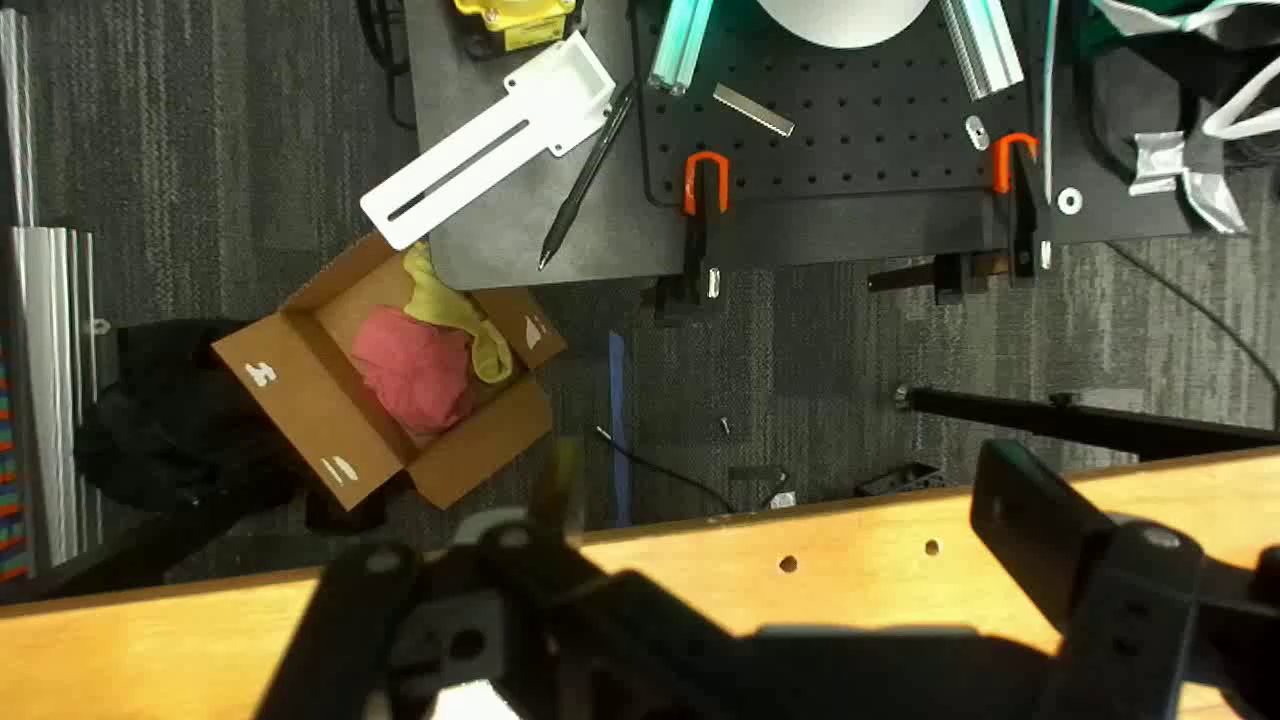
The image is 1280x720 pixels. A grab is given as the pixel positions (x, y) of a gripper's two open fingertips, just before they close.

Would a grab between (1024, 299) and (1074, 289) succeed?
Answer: No

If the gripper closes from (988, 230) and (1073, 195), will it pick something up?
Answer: Yes

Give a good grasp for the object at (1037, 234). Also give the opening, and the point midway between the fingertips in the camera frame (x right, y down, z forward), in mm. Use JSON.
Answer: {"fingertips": [[996, 216], [1064, 200]], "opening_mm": 54, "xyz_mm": [287, -116, 544]}

